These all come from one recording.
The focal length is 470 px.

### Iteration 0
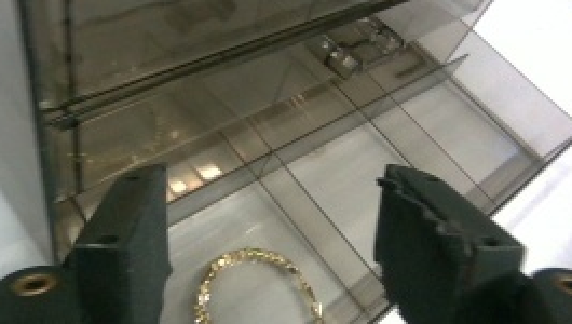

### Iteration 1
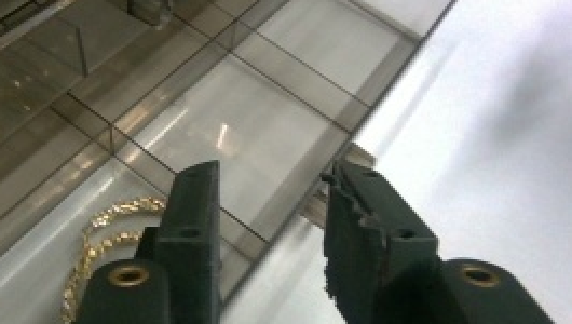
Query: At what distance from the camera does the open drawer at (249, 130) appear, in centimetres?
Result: 18.6 centimetres
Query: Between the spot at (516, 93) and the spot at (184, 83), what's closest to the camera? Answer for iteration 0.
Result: The spot at (184, 83)
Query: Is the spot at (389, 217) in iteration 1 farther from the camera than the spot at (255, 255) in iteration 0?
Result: No
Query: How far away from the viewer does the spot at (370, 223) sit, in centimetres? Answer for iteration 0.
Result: 19.5 centimetres
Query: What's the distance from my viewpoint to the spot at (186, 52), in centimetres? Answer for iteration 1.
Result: 19.8 centimetres
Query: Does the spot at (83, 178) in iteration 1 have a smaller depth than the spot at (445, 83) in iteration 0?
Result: Yes
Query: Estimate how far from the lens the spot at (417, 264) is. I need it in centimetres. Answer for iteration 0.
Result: 8.9 centimetres
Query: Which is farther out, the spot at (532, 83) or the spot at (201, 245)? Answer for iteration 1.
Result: The spot at (532, 83)
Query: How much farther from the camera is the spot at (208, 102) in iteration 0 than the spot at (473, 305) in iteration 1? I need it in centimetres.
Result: 6.5 centimetres
